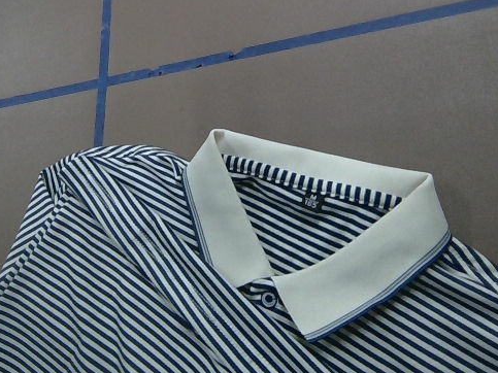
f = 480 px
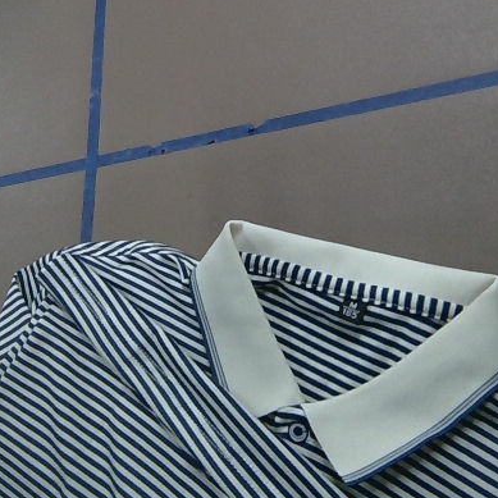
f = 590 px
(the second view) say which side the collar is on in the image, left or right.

right

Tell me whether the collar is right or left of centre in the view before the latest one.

right

